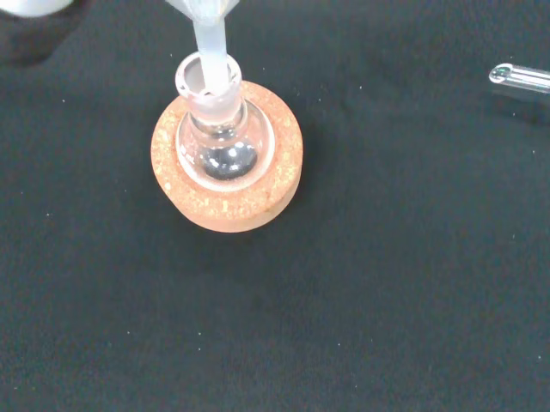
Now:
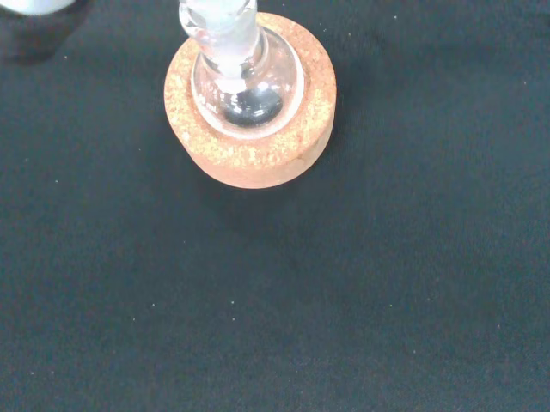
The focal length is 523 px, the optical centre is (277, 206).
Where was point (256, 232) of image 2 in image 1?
[225, 271]
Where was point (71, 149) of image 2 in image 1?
[64, 186]
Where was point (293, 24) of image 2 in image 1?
[269, 93]
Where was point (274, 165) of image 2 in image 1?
[244, 217]
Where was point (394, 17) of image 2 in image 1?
[360, 87]
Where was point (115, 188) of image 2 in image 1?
[102, 224]
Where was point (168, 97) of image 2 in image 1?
[154, 150]
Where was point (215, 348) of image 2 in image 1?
[181, 375]
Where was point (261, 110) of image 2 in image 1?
[236, 167]
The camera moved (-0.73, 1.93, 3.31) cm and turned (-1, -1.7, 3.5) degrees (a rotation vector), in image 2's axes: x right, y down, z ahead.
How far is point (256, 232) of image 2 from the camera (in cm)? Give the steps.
Match in image 1: (225, 271)
Lens distortion: small
With the camera's turn undone = (225, 271) rotated by (1, 1.7, -3.5) degrees = (244, 264)
Shift in y = 264 - 232 = 32 px
Pixels from centre = 264 - 206 = 58 px
Depth = (focal length * move down - pixels from centre * move ahead) / shift = (523 * 1.93 - 58 * 3.31) / 32 = (1009.39 - 191.98) / 32 = 817.41 / 32 = 25.5 cm
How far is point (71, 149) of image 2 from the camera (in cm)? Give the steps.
Match in image 1: (64, 186)
Lens distortion: small
With the camera's turn undone = (64, 186) rotated by (1, 1.7, -3.5) degrees = (81, 190)
Shift in y = 190 - 149 = 41 px
Pixels from centre = 190 - 206 = -16 px
Depth = (focal length * move down - pixels from centre * move ahead) / shift = (523 * 1.93 - (-16) * 3.31) / 41 = (1009.39 - (-52.96)) / 41 = 1062.35 / 41 = 25.9 cm
